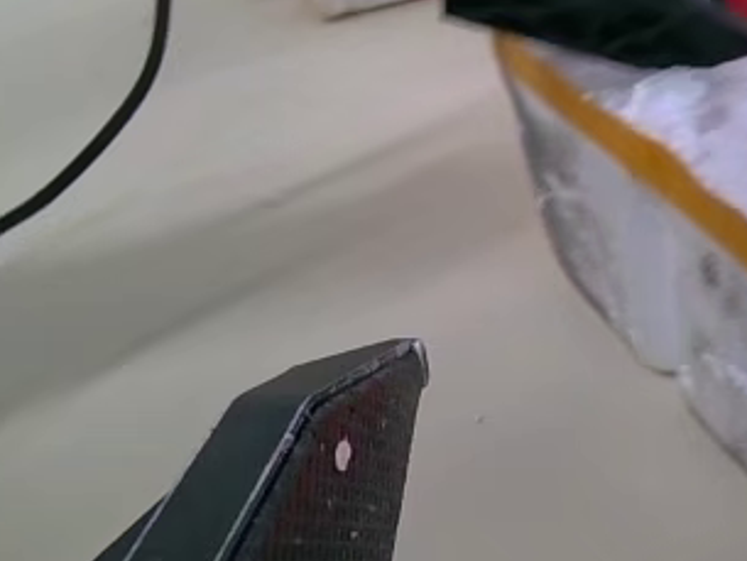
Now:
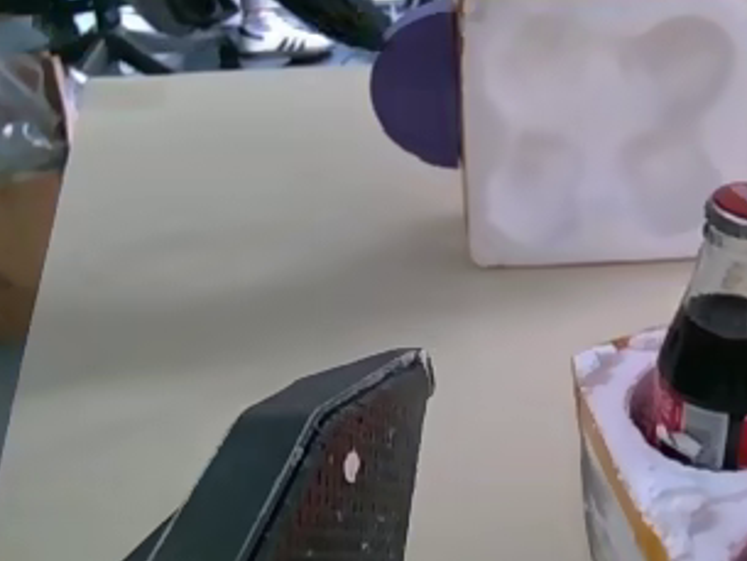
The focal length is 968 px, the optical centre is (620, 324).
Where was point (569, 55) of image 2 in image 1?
out of view
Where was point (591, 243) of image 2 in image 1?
out of view
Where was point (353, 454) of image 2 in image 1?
on the gripper
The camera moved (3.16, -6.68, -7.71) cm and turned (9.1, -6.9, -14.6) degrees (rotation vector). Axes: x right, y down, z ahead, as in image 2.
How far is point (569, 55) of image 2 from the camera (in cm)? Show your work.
Match in image 1: out of view, so can't triangulate
Depth by eye ≈ 52.1 cm
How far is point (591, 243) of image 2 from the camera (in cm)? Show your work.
Match in image 1: out of view, so can't triangulate
Depth by eye ≈ 59.1 cm
